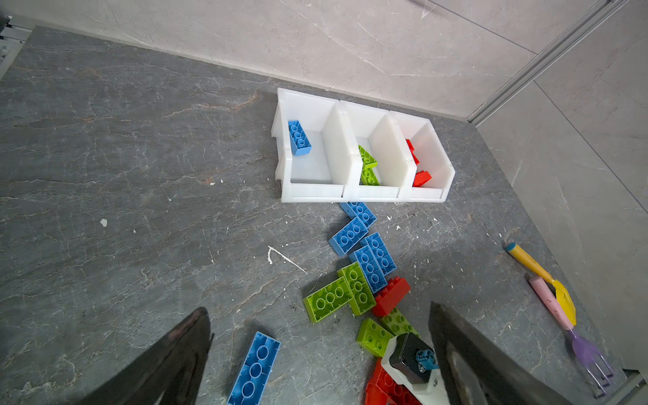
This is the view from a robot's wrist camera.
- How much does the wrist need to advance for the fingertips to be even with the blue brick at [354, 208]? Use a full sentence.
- Measured along the approach axis, the fingertips are short of the blue brick at [354, 208] by 28.9 centimetres.
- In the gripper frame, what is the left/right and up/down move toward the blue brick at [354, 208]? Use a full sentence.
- To center the blue brick at [354, 208] on the tool axis, the gripper moves 6.0 centimetres right and 11.8 centimetres down.
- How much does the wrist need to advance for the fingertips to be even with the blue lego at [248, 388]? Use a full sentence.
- Measured along the approach axis, the fingertips are short of the blue lego at [248, 388] by 6.8 centimetres.
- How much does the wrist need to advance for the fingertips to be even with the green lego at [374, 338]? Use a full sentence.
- Measured along the approach axis, the fingertips are short of the green lego at [374, 338] by 13.4 centimetres.
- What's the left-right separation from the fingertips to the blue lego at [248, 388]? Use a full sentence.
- Relative to the jaws, the side-to-side position of the blue lego at [248, 388] is 7.9 centimetres left.
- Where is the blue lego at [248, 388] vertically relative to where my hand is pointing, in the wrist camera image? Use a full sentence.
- In the gripper's frame, the blue lego at [248, 388] sits relative to its pointing line, up or down, at 19.7 centimetres down.
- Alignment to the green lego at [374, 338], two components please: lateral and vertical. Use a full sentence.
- To point right at the green lego at [374, 338], I need to shift 7.4 centimetres right and 22.2 centimetres down.
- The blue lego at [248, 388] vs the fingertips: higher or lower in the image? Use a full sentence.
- In the image, the blue lego at [248, 388] appears lower than the fingertips.
